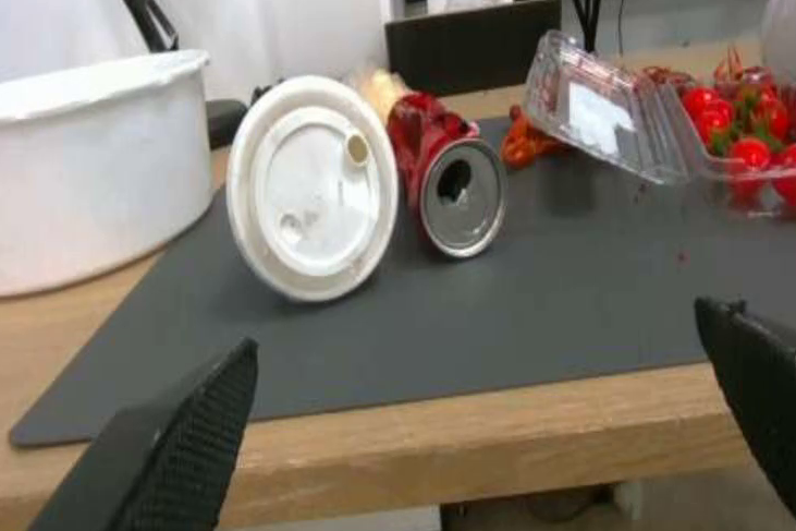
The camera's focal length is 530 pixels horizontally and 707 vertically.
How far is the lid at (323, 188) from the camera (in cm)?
27.0
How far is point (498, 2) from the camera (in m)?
0.71
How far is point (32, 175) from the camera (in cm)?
31.8
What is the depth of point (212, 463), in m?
0.09
